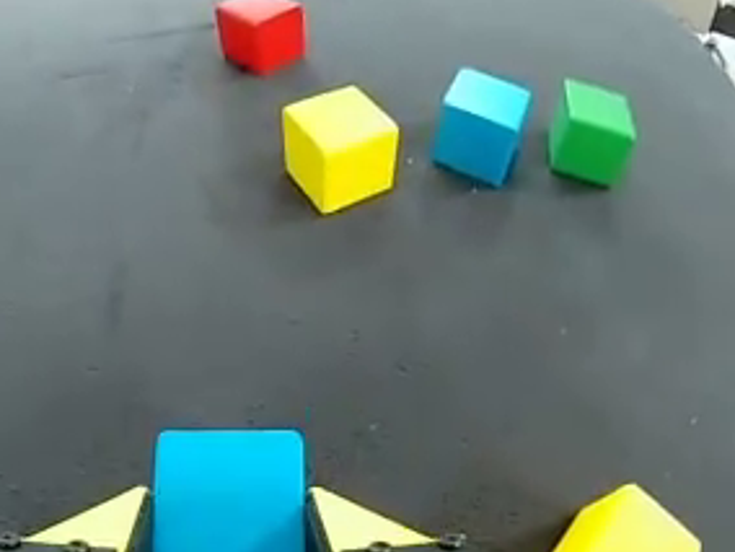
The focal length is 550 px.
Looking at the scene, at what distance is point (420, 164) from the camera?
8.65 inches

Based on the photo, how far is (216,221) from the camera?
192 millimetres

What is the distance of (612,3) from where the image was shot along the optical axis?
0.353 meters

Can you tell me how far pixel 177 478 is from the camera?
9.9 centimetres

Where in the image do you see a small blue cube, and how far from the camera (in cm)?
[226, 504], 9.8 cm

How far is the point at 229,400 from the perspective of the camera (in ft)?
0.501

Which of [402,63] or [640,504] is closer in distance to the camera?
[640,504]

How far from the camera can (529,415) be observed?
0.526ft

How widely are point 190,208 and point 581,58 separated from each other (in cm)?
24.4

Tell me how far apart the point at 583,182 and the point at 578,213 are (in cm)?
2.0

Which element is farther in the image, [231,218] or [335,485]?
[231,218]

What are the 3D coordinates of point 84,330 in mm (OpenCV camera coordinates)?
(-91, 18, 160)

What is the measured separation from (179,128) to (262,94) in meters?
0.043

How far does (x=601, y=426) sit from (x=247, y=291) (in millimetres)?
125

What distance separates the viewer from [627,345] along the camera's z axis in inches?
7.05

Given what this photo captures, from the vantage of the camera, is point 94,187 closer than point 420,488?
No

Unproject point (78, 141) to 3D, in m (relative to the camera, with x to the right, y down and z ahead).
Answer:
(-0.126, -0.062, 0.214)

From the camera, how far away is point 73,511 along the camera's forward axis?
0.126 meters
